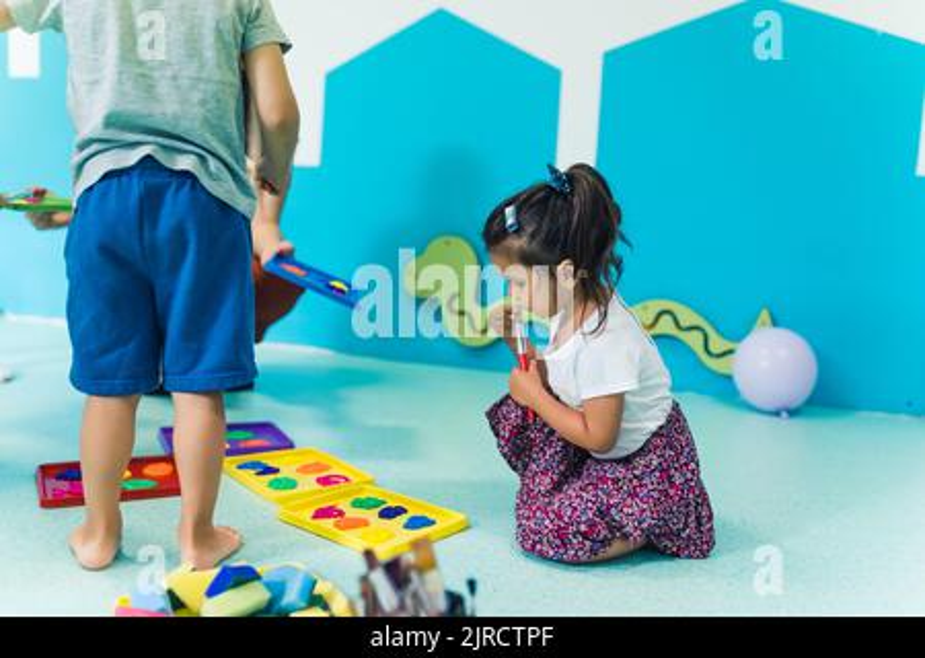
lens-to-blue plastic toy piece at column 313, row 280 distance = 10.1 ft
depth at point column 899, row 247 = 11.7 ft
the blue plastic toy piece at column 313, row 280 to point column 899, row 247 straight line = 4.7 ft
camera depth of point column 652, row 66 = 12.1 ft
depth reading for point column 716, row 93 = 12.0 ft
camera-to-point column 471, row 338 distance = 12.9 ft
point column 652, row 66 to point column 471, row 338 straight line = 2.8 ft
